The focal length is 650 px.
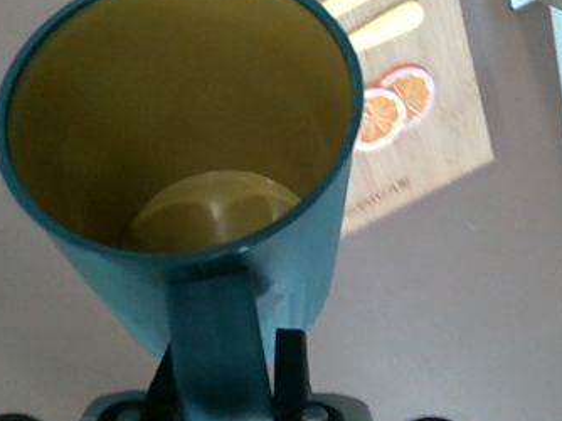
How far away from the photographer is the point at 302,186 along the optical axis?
0.696 feet

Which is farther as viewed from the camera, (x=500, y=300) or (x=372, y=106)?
(x=500, y=300)

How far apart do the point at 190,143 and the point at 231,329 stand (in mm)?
94

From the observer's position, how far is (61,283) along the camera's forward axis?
1.830 ft

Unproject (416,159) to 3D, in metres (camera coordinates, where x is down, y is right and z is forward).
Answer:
(-0.046, 0.120, 0.579)

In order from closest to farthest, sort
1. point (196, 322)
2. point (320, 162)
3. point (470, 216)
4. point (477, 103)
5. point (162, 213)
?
point (196, 322), point (320, 162), point (162, 213), point (477, 103), point (470, 216)

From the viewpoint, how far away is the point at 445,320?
73.6 centimetres

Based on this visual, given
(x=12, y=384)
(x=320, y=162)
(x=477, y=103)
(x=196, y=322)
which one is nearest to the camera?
(x=196, y=322)

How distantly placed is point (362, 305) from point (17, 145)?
0.571 meters

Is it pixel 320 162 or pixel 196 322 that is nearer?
pixel 196 322

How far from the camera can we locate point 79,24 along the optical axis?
153mm

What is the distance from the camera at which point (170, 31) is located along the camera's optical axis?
169mm

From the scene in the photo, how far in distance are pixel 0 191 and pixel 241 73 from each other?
37.2 cm

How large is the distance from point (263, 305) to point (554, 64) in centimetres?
52.4

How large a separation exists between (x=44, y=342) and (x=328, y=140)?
48.9cm

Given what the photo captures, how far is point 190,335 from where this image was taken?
0.126 m

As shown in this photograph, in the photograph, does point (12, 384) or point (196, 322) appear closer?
point (196, 322)

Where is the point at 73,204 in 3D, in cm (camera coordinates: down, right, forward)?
(-0.2, -5.4, 17.0)

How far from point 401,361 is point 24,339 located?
1.320 feet

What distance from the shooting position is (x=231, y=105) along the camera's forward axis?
195 mm

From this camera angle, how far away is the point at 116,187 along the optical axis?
0.644ft

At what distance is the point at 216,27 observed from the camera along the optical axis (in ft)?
0.558

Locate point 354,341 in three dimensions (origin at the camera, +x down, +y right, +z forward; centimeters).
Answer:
(13.7, 7.7, 70.9)
